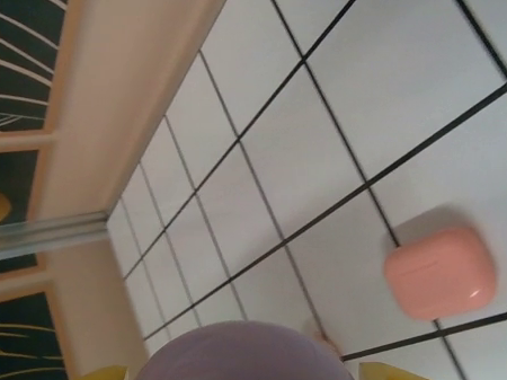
[request] need width of the pale pink case
Measure in m. No need to be exact. Return JSON.
[reply] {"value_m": 0.06}
